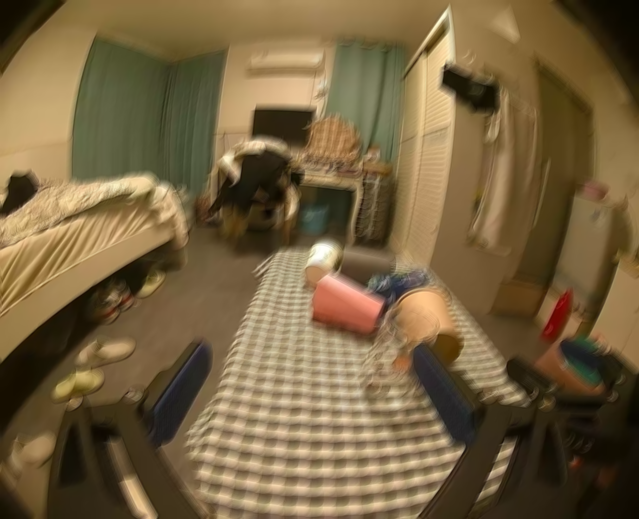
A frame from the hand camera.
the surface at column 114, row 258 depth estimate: 0.94 meters.
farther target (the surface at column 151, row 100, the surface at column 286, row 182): The surface at column 151, row 100.
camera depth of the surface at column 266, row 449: 0.17 meters.
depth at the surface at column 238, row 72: 2.28 meters.
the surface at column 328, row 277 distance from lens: 0.36 meters.
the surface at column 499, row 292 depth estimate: 1.36 meters.
